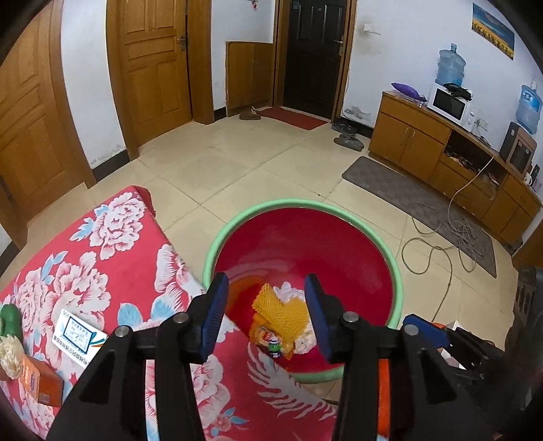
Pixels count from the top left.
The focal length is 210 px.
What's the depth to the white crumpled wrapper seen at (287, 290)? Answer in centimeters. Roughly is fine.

About 43cm

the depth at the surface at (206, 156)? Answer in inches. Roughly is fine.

About 58in

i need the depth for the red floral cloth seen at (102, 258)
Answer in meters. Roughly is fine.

About 0.21m

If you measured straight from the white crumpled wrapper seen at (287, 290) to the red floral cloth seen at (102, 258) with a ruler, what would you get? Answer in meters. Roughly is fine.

About 0.35m

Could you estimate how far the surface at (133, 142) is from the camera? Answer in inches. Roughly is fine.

About 55in

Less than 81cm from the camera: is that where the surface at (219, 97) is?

No

